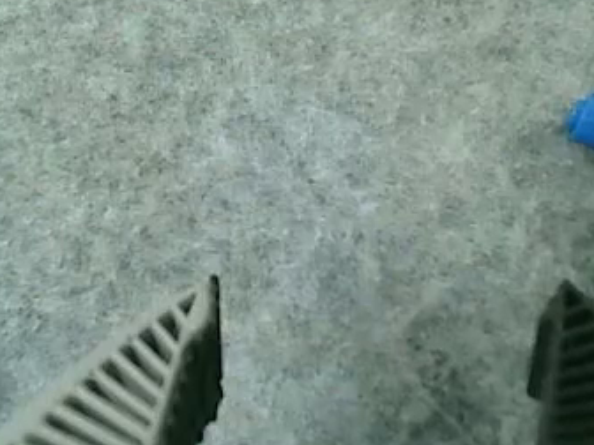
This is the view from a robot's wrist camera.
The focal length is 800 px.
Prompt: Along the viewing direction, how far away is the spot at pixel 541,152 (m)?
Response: 0.184 metres

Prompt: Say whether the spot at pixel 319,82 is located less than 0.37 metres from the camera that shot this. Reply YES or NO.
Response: YES

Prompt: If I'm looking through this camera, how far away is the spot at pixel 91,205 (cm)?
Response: 19.0 centimetres

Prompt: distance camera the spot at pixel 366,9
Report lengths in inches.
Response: 7.9 inches

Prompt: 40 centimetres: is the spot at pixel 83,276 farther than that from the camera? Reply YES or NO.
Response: NO

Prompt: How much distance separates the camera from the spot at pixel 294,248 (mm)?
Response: 181 millimetres

